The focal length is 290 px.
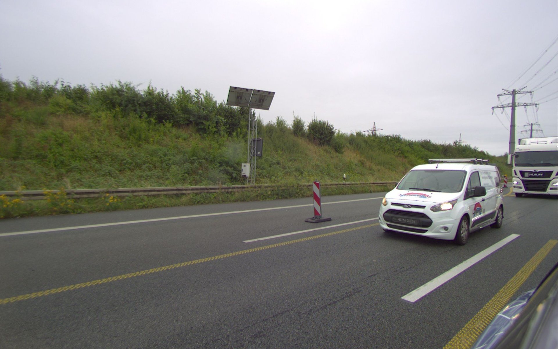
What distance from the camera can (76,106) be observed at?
61.6 feet

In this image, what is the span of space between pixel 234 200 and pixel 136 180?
5213 millimetres

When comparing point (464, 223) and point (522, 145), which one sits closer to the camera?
point (464, 223)

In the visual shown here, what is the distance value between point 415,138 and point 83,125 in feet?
161

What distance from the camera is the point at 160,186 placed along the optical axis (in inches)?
500

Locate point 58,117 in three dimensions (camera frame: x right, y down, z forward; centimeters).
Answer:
(-1300, -311, 1728)

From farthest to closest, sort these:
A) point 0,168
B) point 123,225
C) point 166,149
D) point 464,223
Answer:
point 166,149 > point 0,168 > point 123,225 > point 464,223

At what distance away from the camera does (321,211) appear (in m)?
10.7

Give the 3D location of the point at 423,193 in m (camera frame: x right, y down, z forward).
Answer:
(3.30, 0.48, 6.41)

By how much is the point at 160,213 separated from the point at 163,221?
154 centimetres

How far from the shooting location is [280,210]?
423 inches

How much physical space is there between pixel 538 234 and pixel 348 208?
5.64 m

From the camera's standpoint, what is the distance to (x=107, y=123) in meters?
17.9

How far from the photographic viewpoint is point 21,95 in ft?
55.8

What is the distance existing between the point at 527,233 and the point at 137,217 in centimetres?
1057

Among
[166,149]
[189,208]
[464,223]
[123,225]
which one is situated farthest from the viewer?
[166,149]

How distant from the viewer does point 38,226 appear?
7459 millimetres

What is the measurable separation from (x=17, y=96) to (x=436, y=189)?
73.7 feet

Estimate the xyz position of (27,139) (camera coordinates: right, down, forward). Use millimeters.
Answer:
(-12657, -1577, 14749)

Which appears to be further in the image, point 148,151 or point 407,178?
point 148,151

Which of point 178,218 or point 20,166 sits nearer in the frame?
point 178,218

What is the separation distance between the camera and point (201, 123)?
22.9 meters

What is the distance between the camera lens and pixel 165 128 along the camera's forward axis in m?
18.4
